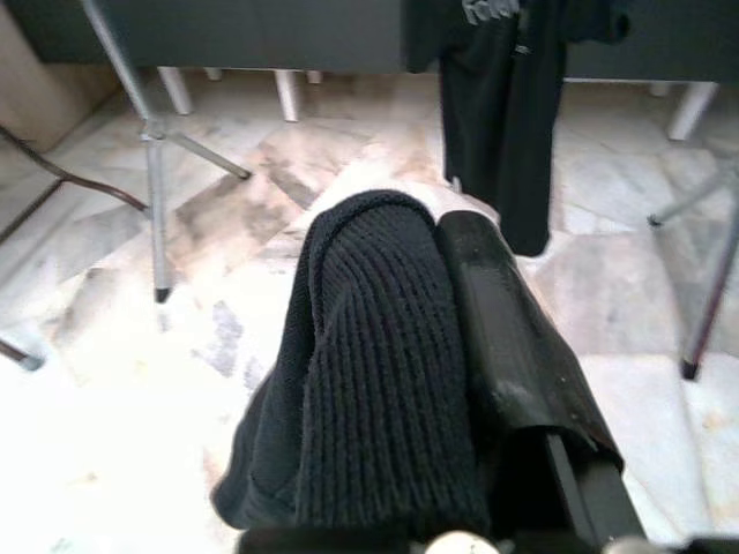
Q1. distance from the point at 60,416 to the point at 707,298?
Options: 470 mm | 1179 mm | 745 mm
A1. 1179 mm

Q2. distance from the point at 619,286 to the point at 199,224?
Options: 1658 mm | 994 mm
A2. 994 mm

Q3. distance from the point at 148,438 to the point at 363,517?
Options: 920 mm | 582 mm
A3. 920 mm

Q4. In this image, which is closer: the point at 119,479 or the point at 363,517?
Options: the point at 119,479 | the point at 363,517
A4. the point at 363,517

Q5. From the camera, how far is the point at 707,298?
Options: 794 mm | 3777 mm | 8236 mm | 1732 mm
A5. 794 mm

